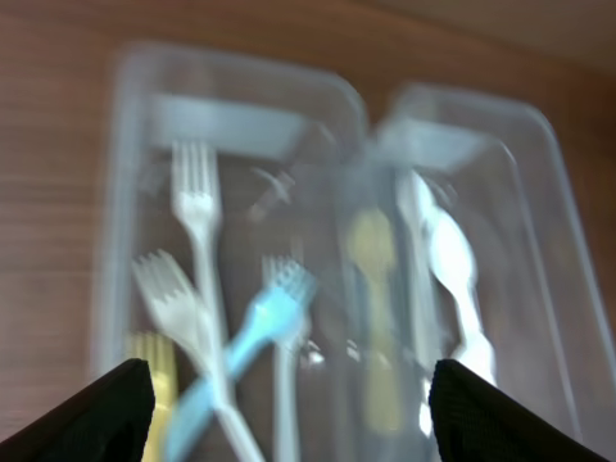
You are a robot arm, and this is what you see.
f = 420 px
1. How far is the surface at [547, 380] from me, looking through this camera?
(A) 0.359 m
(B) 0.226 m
A
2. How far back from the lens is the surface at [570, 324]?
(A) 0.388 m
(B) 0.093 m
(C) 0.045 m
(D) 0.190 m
A
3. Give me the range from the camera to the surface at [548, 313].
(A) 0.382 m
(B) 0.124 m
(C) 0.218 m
A
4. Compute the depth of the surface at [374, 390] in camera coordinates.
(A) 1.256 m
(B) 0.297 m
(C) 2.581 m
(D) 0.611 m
B
